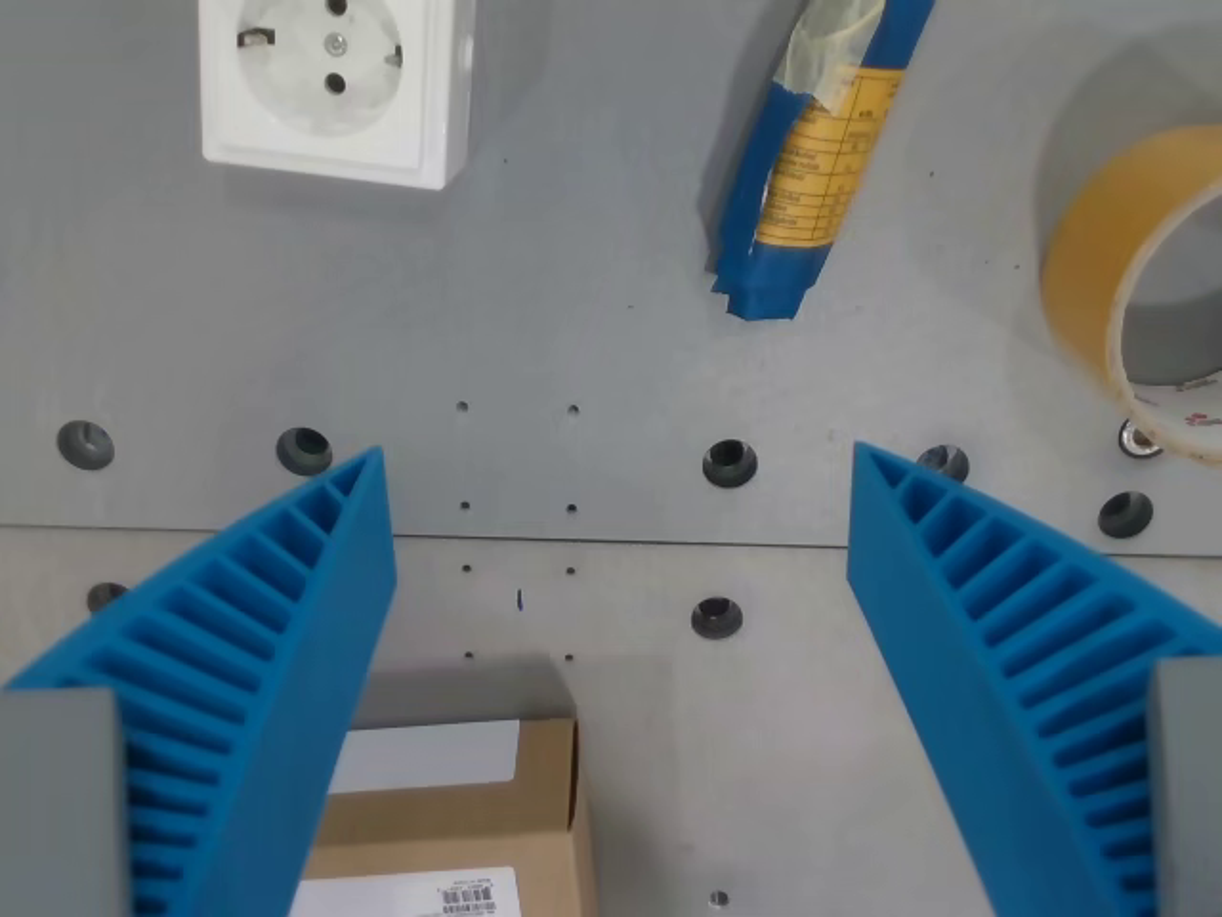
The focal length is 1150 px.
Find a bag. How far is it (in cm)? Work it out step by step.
Position in the image: (812, 163)
Opposite edges: (755, 125), (864, 170)
Apparent span = √((864 - 755)² + (170 - 125)²) = 118 px
True span ≈ 3.3 cm
Distance = focal length × true span / apparent span = 1150 × 3.3 / 118 = 32.2 cm
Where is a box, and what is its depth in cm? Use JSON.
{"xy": [459, 831], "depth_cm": 36.8}
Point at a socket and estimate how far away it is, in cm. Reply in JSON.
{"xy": [338, 86], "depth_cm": 29.9}
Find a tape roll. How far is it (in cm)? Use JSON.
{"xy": [1127, 287], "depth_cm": 30.5}
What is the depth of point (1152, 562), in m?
0.402
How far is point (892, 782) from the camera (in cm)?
44.3
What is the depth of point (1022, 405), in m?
0.375
